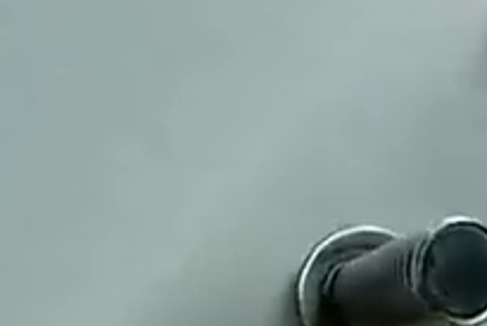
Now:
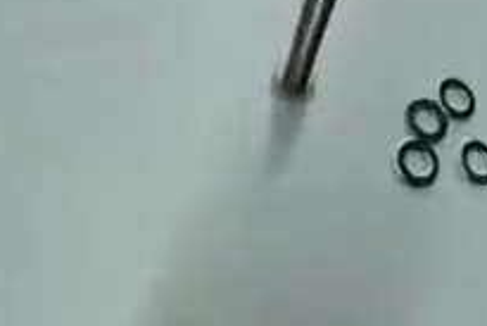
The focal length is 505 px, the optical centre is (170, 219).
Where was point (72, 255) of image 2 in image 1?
[277, 79]
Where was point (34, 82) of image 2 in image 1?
out of view
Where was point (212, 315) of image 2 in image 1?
[413, 187]
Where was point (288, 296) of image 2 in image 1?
out of view
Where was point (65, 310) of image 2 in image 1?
[255, 131]
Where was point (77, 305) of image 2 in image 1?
[270, 130]
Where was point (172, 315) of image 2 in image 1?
[373, 173]
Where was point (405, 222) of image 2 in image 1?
out of view
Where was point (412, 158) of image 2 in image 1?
out of view
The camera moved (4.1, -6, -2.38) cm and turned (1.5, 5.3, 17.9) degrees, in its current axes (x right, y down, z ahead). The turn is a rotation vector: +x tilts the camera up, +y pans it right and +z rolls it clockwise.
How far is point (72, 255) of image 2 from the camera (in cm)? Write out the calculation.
In image 1: (277, 79)
Lens distortion: too large to triangulate
Estimated depth ≈ 18.1 cm
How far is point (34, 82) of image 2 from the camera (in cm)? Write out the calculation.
In image 1: out of view, so can't triangulate
Estimated depth ≈ 19.9 cm
